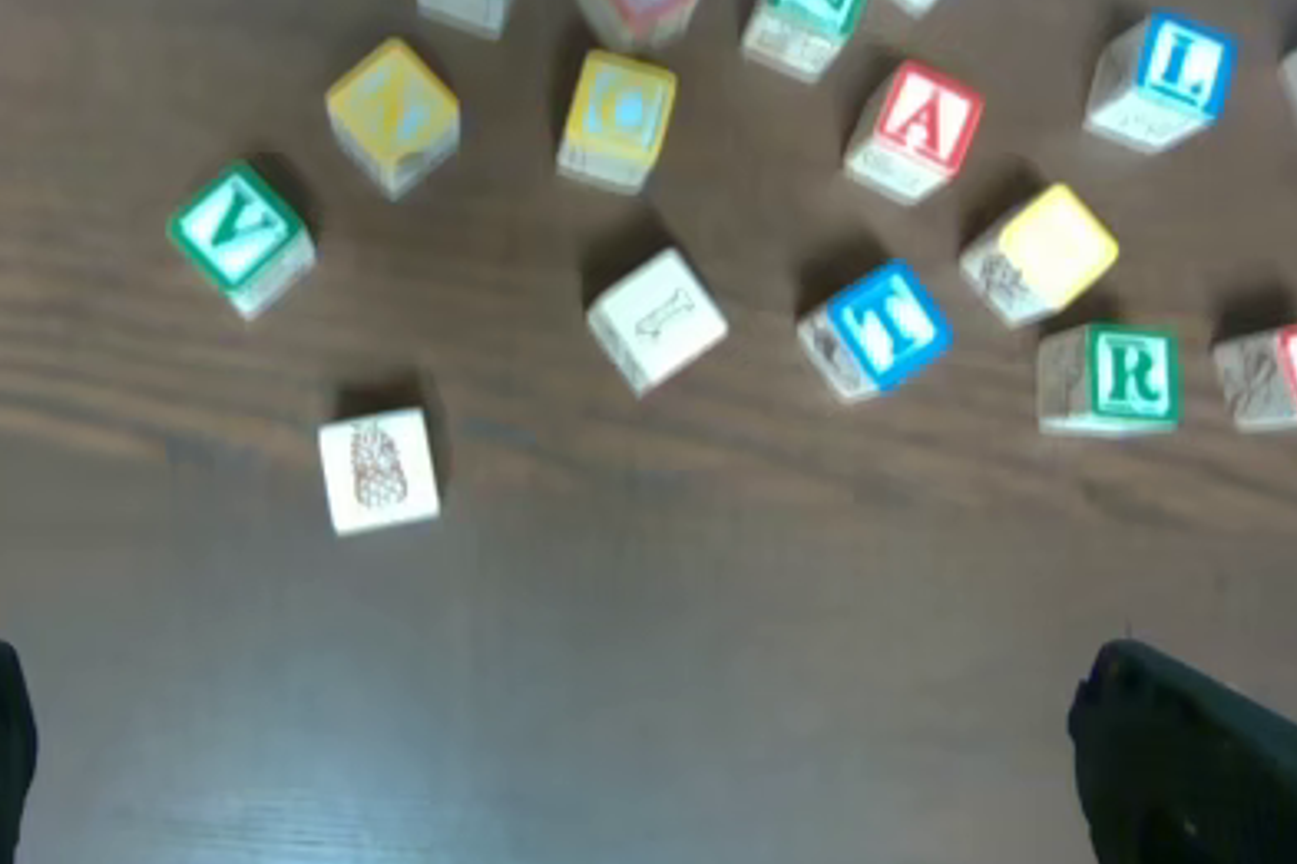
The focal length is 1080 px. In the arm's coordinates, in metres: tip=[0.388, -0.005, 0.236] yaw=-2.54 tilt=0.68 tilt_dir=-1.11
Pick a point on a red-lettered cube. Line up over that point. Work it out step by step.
Red-lettered cube: at (921, 114)
Going straight down, the gripper lands at: (450, 601)
Error right in the picture ≈ 0.145 m
Error up in the picture ≈ 0.153 m
Picture right, in the arm's axes = (cos(yaw), sin(yaw)) = (cos(-2.54), sin(-2.54)) = (-0.824, -0.566)
Picture up, in the arm's axes = (-sin(yaw), cos(yaw)) = (0.566, -0.824)
Move = error right × picture right + error up × picture up = 0.145 × (-0.824, -0.566) + 0.153 × (0.566, -0.824) = (-0.033, -0.208) m
Goal = tip + move = (0.388, -0.005) + (-0.033, -0.208) = (0.355, -0.213) m
Distance to move = √((-0.033)² + (-0.208)²) = 0.211 m
Lined up already (within 0.02 m)? 0.211 ≥ 0.02, so no
